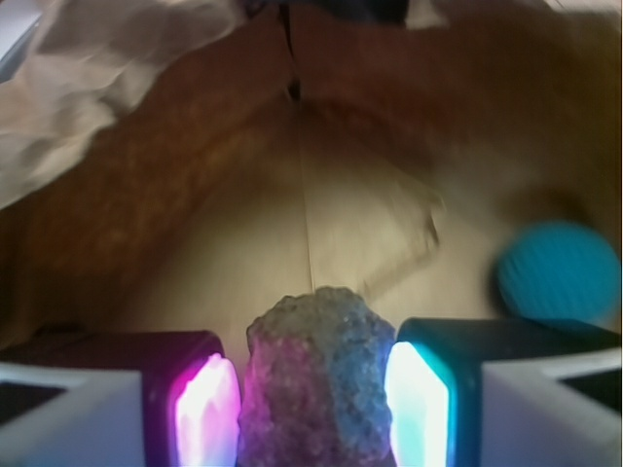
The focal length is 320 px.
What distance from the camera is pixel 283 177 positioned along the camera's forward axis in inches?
5.88

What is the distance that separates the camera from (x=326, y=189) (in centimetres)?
14.6

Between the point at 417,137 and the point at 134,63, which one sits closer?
the point at 134,63

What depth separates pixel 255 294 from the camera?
0.138 metres

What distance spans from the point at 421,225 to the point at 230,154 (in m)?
0.093

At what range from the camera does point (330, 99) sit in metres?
0.148

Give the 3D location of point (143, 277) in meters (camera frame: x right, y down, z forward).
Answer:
(-0.069, 0.018, 0.143)

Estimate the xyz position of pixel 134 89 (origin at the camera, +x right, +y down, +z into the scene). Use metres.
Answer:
(-0.029, -0.027, 0.056)

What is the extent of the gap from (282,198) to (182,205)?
0.047 meters

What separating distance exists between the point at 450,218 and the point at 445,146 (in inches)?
1.23

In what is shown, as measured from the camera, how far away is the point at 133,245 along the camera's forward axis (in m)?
0.145

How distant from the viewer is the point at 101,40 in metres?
0.051

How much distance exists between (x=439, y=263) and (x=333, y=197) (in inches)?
2.12

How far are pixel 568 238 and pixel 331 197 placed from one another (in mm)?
91

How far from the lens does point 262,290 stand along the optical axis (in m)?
0.138

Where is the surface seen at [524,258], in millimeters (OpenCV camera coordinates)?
(82, 7, 111)

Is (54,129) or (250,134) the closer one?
(54,129)

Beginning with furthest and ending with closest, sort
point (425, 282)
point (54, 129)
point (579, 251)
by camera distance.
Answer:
1. point (425, 282)
2. point (579, 251)
3. point (54, 129)

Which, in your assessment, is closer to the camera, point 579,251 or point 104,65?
point 104,65

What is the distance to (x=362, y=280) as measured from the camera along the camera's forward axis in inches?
5.32

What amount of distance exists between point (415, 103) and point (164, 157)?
0.109 m

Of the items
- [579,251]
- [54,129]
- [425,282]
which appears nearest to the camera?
[54,129]

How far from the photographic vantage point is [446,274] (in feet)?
0.437
